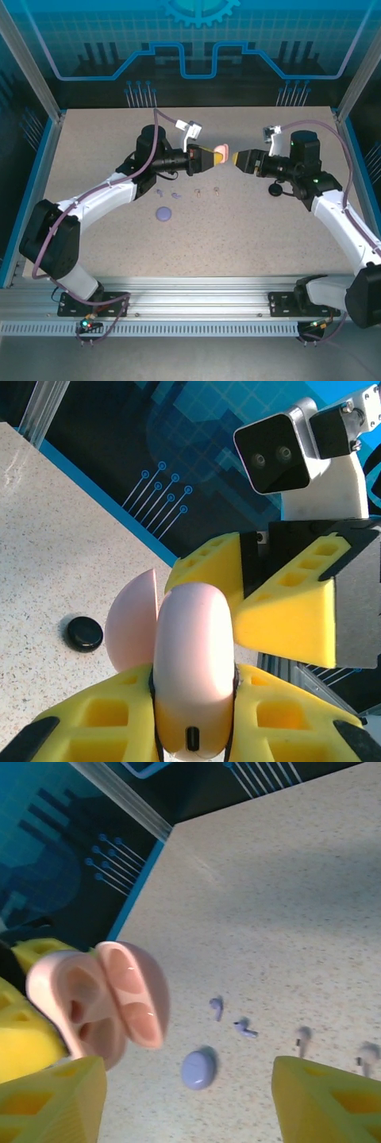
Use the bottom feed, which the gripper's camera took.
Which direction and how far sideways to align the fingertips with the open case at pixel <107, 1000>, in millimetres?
31 to the left

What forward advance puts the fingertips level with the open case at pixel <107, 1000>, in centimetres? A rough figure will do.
3

